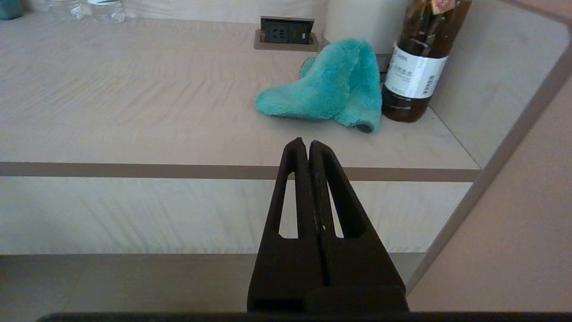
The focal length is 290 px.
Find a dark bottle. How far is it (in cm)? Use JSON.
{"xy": [431, 26], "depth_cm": 30.8}
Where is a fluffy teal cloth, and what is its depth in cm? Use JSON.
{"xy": [334, 93], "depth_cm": 35.3}
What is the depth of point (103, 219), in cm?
34.4
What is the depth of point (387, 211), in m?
0.36
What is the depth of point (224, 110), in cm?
39.4
